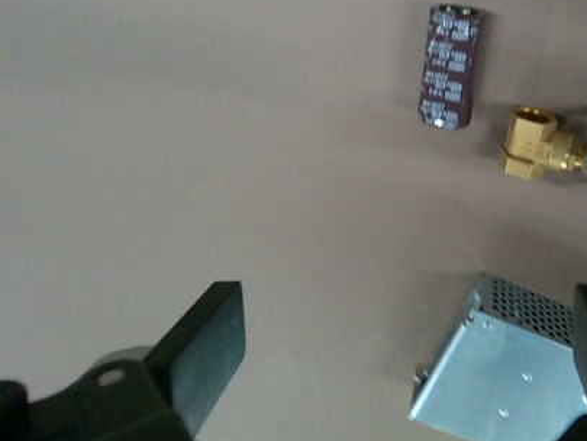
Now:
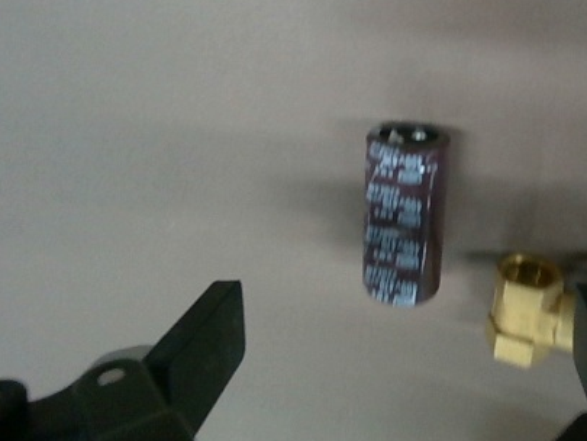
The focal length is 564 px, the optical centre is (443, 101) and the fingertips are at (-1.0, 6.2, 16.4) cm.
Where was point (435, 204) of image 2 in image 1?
[473, 61]
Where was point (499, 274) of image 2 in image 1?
[513, 115]
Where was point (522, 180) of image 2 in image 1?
[533, 52]
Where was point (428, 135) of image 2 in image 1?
[472, 12]
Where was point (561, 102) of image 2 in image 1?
out of view
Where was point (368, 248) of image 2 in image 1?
[425, 87]
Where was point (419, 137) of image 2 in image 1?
[466, 12]
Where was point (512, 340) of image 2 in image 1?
[518, 160]
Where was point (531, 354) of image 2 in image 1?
[531, 171]
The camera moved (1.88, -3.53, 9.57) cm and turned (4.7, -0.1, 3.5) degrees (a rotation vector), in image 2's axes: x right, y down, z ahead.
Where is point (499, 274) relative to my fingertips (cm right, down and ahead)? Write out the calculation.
In image 1: (513, 115)
Lens distortion: small
Corrected for the turn = (513, 115) rotated by (-4.7, 0.1, -3.5) degrees = (517, 157)
Disparity in y = 157 - 274 = -117 px
Pixels from centre = 157 - 101 = 56 px
Depth = (focal length × move down - pixels from centre × move ahead) / disparity = (564 × (-3.53) - 56 × 9.57) / (-117) = (-1990.92 - 535.92) / (-117) = -2526.84 / (-117) = 21.6 cm
Right of the camera = (x - centre x) × depth / focal length = (499 - 443) × 21.6 / 564 = 2.1 cm
Down from the camera = (y - centre y) × depth / focal length = (274 - 101) × 21.6 / 564 = 6.6 cm
From the fingertips = (right, down, depth) - fingertips = (2.1, 6.6, 21.6) - (-1.0, 6.2, 16.4) = (3.1, 0.4, 5.2) cm
Would the fingertips close on that exact spot? no
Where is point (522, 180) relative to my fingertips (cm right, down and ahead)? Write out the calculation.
In image 1: (533, 52)
Lens distortion: small
Corrected for the turn = (533, 52) rotated by (-4.7, 0.1, -3.5) degrees = (532, 93)
Disparity in y = 93 - 180 = -87 px
Pixels from centre = 93 - 101 = -8 px
Depth = (focal length × move down - pixels from centre × move ahead) / disparity = (564 × (-3.53) - (-8) × 9.57) / (-87) = (-1990.92 - (-76.56)) / (-87) = -1914.36 / (-87) = 22.0 cm
Right of the camera = (x - centre x) × depth / focal length = (522 - 443) × 22.0 / 564 = 3.1 cm
Down from the camera = (y - centre y) × depth / focal length = (180 - 101) × 22.0 / 564 = 3.1 cm
From the fingertips = (right, down, depth) - fingertips = (3.1, 3.1, 22.0) - (-1.0, 6.2, 16.4) = (4.1, -3.1, 5.6) cm
Would the fingertips close on that exact spot? no
